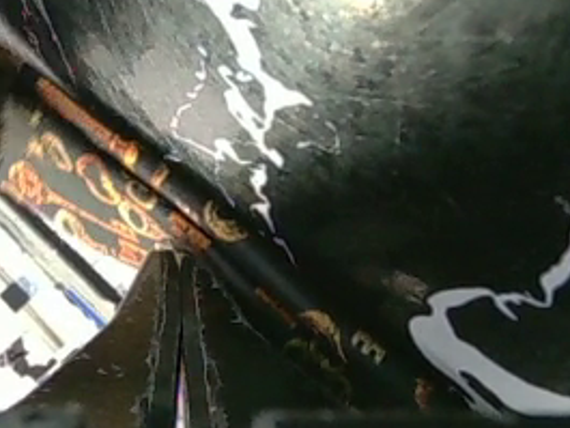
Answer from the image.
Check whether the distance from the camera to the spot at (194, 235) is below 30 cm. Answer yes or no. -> Yes.
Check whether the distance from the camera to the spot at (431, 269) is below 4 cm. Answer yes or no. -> No.
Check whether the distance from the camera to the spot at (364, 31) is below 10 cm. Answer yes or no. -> Yes.
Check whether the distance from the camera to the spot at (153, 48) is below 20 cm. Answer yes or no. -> Yes.
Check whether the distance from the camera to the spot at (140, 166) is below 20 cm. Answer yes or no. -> Yes.
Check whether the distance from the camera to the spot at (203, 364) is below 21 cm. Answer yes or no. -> Yes.
